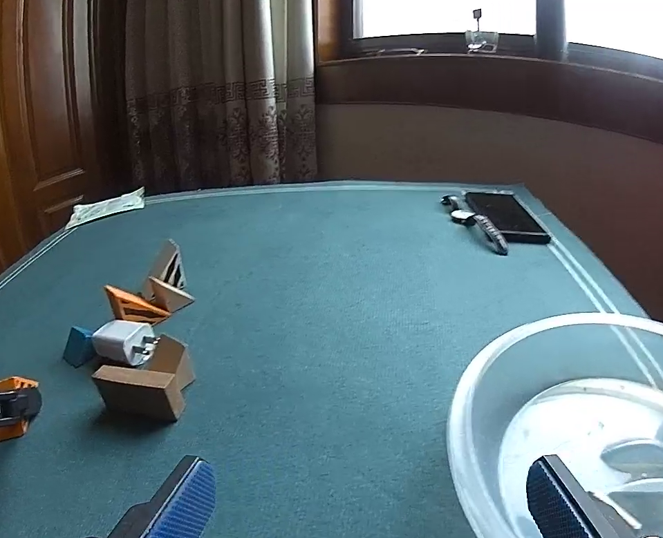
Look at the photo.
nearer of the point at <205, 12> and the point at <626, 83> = the point at <626, 83>
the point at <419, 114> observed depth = 33.9 inches
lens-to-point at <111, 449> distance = 8.3 inches
